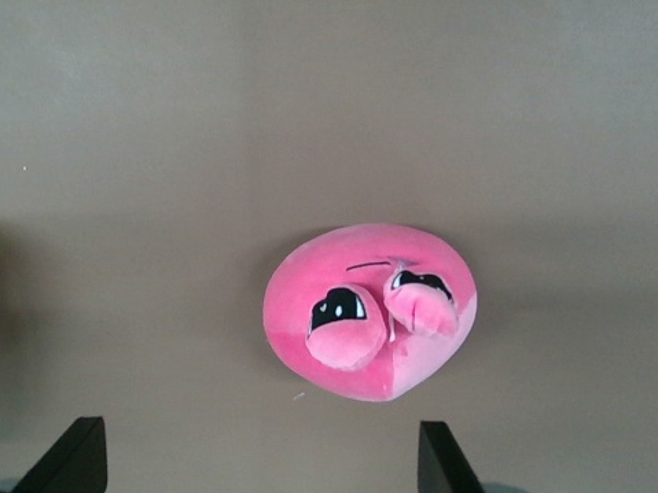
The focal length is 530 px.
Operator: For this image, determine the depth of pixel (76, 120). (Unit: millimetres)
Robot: 503 mm
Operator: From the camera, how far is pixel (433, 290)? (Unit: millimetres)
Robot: 368 mm
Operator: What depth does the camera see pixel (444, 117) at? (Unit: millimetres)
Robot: 506 mm
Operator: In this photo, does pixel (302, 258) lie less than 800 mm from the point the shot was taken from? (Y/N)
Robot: Y
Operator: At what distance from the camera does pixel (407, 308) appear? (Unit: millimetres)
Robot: 363 mm
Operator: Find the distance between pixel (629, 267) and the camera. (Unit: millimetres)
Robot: 537 mm
